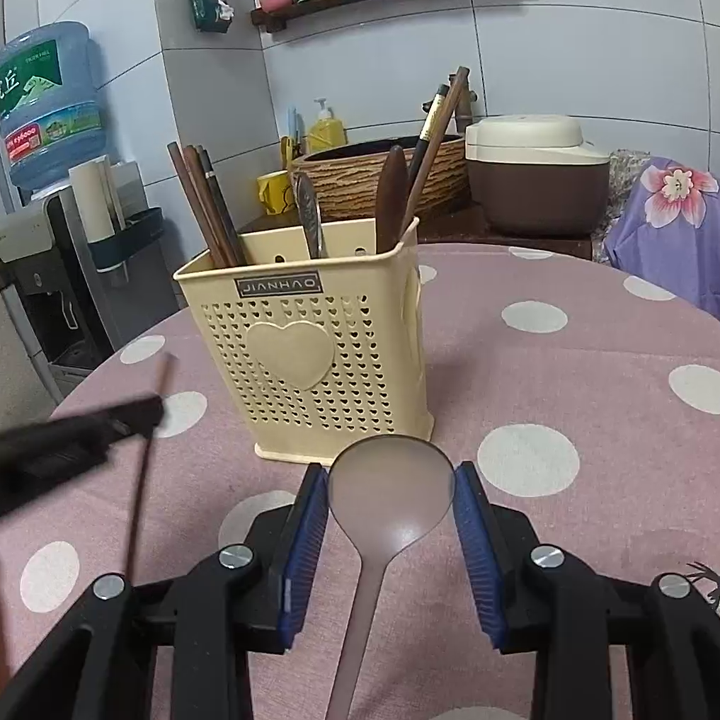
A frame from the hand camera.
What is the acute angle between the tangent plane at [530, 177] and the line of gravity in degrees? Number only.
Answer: 10
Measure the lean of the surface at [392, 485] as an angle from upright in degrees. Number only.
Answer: 68
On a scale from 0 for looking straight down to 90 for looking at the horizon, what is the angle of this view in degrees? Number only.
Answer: 58
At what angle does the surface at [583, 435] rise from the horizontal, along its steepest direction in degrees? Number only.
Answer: 0
